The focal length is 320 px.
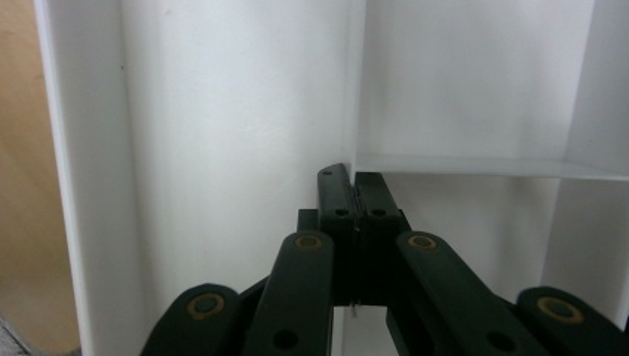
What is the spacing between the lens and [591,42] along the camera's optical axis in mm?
171

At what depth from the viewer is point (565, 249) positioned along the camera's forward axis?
0.180 m

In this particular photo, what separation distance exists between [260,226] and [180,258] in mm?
54

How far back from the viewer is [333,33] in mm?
174

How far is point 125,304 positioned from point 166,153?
88 mm

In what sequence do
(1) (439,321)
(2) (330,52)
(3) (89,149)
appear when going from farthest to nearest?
(2) (330,52) → (3) (89,149) → (1) (439,321)

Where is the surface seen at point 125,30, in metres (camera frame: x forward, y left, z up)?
(0.174, 0.102, 0.081)

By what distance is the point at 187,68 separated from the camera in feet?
0.584

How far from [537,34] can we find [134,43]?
220 millimetres

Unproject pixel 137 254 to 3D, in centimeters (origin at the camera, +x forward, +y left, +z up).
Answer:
(18.9, 10.4, -4.5)

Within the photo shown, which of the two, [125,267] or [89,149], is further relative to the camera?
[125,267]

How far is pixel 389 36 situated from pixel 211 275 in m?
0.173

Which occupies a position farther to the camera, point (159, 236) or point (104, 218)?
point (159, 236)

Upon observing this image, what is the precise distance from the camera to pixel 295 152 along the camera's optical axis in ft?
0.605

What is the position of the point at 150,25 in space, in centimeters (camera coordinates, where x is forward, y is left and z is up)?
(17.4, 8.9, 8.3)

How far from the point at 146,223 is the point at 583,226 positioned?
0.246 meters

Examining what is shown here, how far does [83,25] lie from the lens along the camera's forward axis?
5.49 inches

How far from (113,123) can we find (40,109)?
8.2cm

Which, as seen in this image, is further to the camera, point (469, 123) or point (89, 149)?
point (469, 123)

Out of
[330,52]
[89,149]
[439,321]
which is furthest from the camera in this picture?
[330,52]

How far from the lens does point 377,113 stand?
0.179 meters

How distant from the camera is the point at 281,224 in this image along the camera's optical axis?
0.191 meters

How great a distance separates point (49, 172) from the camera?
21.4 centimetres
